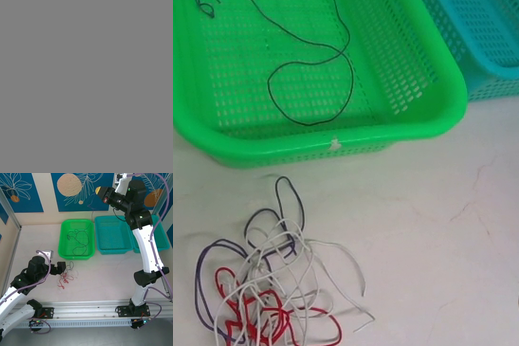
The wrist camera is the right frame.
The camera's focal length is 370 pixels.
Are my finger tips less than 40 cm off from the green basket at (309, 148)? yes
